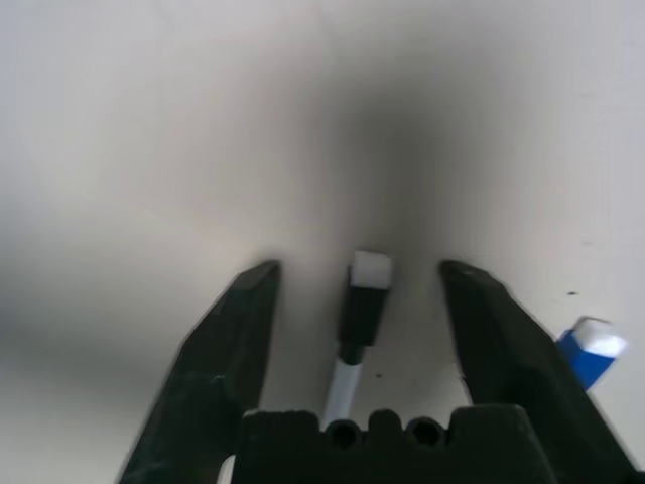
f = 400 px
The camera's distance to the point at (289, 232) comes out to 11 cm.
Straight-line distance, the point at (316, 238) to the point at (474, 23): 6 cm.
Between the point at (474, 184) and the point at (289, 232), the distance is 5 cm.
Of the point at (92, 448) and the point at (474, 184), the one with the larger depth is the point at (92, 448).
